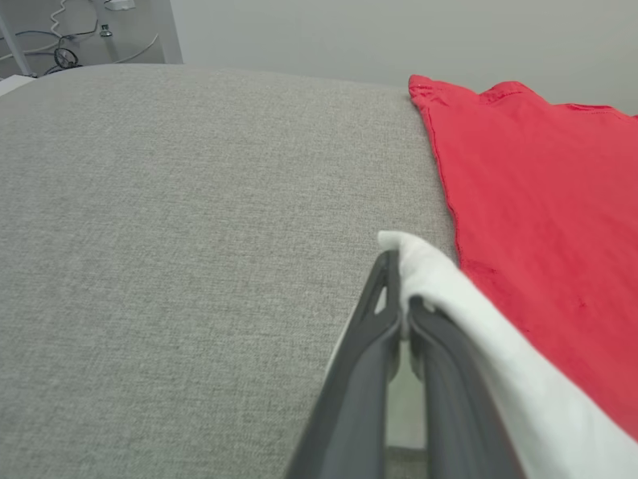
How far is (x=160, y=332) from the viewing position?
182mm

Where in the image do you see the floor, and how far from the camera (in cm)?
[33, 3], 170.7 cm

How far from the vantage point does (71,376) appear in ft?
0.562

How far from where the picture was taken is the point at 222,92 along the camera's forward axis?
0.347m

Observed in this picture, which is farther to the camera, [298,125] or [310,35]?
[310,35]

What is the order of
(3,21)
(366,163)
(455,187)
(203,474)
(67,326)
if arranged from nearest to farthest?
1. (203,474)
2. (67,326)
3. (455,187)
4. (366,163)
5. (3,21)

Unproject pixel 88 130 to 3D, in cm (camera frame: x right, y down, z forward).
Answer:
(-16.0, -7.7, 30.2)

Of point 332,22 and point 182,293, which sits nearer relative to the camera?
point 182,293

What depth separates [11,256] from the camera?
217 mm

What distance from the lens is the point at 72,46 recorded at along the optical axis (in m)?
1.380

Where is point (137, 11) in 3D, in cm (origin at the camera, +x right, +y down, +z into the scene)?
(-71.7, -90.9, 166.6)

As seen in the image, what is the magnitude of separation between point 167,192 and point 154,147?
0.052 metres

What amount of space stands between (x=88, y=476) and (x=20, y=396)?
4.5 cm

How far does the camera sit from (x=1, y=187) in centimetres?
25.9

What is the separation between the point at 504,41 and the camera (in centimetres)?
54.2

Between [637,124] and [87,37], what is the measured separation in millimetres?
1664

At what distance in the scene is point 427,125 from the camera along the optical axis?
0.299m
